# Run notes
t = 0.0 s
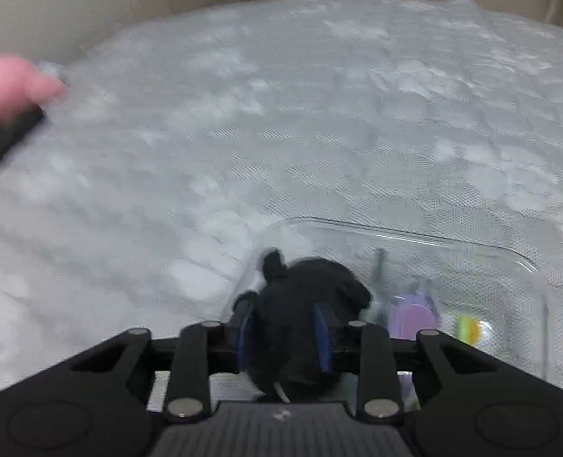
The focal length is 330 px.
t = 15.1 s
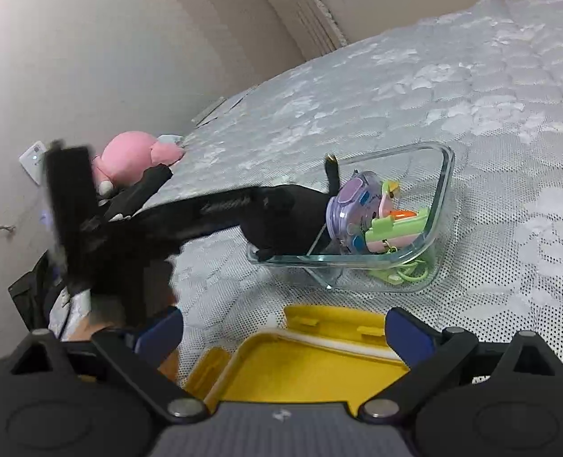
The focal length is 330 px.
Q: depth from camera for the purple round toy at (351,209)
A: Approx. 270 millimetres.
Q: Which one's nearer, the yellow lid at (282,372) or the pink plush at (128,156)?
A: The yellow lid.
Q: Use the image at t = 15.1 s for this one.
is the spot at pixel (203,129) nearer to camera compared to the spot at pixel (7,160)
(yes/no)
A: No.
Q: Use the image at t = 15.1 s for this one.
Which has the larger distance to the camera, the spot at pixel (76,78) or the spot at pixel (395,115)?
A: The spot at pixel (76,78).
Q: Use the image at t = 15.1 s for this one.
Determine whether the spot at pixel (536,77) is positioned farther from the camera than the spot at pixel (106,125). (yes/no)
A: No.
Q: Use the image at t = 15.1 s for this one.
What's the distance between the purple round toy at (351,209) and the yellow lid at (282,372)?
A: Approx. 143 millimetres.
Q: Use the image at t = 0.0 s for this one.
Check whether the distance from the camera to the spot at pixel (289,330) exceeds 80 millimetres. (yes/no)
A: Yes.
